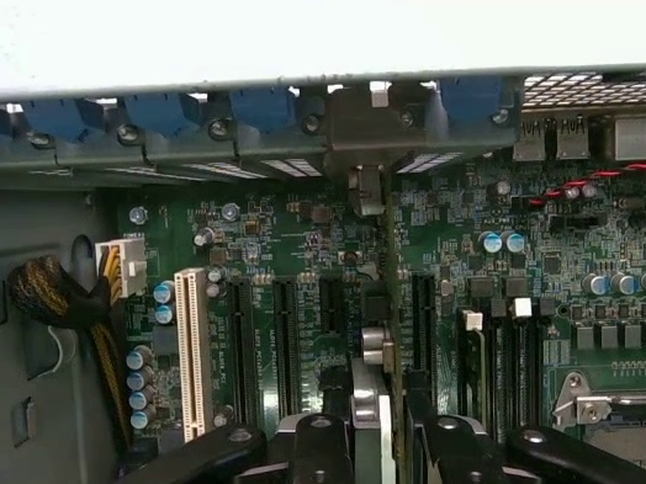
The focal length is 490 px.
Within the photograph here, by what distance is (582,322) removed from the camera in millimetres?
212

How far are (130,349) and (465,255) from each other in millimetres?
157

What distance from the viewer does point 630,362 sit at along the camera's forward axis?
212 millimetres

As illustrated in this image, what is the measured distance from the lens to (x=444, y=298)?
215 mm

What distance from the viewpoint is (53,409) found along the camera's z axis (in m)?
0.186

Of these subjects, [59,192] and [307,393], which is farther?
[307,393]

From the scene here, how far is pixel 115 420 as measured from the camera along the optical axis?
221 millimetres

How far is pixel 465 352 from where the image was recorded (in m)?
0.210

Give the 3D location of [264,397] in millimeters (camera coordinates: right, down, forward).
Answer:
(-26, 70, 223)

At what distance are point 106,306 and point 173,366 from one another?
0.188ft

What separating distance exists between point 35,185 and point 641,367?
0.252 meters

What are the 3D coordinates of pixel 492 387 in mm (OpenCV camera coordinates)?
(76, 65, 215)

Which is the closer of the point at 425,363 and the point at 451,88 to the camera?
the point at 451,88

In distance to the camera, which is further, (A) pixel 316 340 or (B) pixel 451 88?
(A) pixel 316 340

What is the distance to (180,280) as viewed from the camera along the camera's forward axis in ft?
0.680

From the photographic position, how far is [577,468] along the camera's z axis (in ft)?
0.302

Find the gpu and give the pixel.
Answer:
[372, 391]

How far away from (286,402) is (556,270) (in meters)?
0.134
